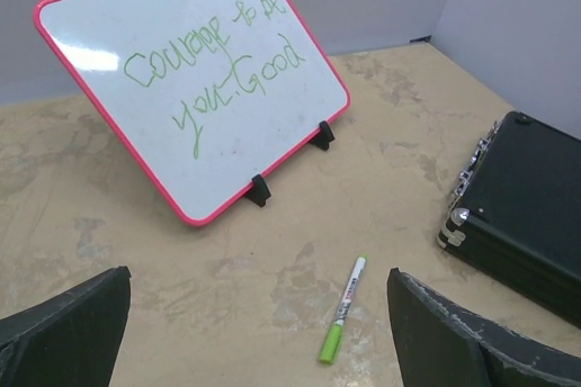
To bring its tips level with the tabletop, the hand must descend 27 centimeters.
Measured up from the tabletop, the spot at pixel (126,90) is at 11 centimeters.
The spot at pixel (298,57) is 9 centimeters above the tabletop.
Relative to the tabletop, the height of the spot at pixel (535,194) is 6 centimeters.
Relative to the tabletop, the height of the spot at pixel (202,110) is 8 centimeters.
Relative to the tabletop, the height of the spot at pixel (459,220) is 5 centimeters.
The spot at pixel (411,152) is 0 centimeters above the tabletop.
